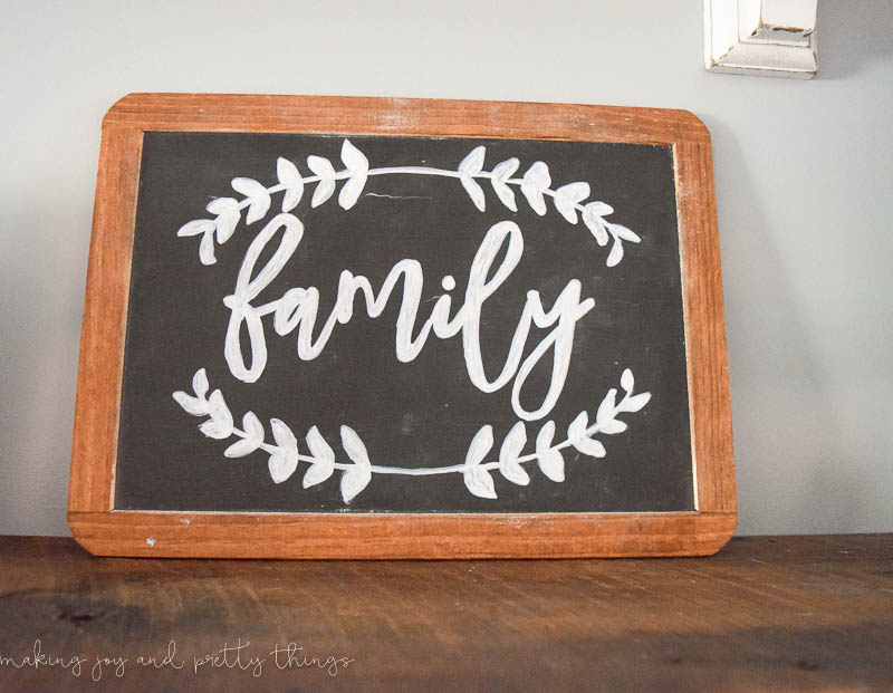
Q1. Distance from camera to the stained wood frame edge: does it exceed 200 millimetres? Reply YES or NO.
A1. YES

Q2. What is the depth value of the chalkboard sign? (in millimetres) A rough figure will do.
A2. Estimated at 419 millimetres.

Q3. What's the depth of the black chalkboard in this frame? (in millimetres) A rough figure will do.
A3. Roughly 418 millimetres.

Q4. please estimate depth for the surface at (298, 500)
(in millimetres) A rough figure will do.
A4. I'd estimate 402 millimetres.

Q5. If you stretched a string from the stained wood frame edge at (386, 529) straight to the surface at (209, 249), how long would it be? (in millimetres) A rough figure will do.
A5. I'd say 152 millimetres.

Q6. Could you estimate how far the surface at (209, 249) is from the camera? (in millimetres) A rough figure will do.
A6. It's 420 millimetres away.

